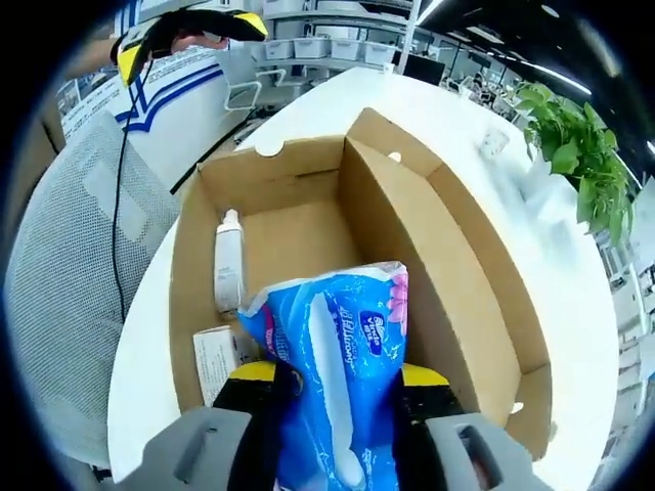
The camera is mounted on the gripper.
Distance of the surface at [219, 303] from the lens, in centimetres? Looks like 16.1 centimetres.
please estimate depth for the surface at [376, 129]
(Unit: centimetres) 19.4 centimetres, roughly.
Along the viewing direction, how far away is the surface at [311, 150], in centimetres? Looks like 19.0 centimetres.
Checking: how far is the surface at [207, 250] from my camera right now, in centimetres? It's roughly 17.0 centimetres from the lens.
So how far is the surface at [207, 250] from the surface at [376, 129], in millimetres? About 206 millimetres.
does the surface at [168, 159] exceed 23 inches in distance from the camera Yes
